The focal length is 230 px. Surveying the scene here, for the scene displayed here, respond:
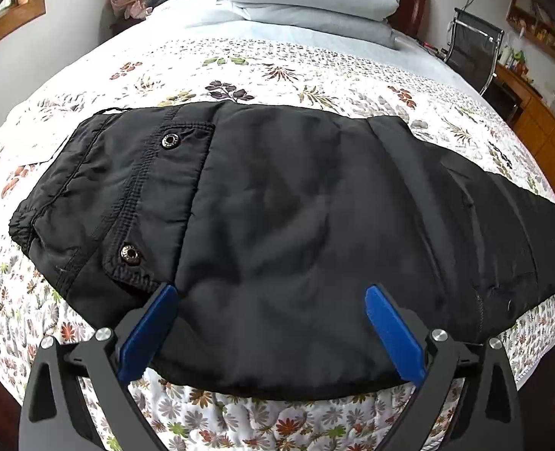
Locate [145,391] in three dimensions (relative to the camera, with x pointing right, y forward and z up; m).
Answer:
(-0.079, 0.098, -0.101)

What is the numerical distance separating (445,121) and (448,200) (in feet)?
1.219

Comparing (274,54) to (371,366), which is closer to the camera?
(371,366)

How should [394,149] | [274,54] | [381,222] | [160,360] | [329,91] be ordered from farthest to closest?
[274,54] → [329,91] → [394,149] → [381,222] → [160,360]

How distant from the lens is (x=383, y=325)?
89mm

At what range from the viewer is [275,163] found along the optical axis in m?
0.152

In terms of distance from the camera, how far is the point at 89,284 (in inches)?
3.66

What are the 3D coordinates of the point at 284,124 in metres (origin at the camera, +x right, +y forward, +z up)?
(0.006, 0.166, 0.076)

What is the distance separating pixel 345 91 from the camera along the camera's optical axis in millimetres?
374

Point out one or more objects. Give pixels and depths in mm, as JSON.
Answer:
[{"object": "black pants", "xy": [271, 209], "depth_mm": 140}]

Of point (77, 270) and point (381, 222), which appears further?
point (381, 222)

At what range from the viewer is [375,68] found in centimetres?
49.8

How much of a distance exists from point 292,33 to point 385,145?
2.307 feet

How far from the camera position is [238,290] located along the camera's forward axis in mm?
119

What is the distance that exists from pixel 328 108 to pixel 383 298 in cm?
30.4

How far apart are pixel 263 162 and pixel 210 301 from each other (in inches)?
3.65

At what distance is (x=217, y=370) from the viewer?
9.6 centimetres

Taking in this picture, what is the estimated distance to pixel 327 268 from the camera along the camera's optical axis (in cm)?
12.7
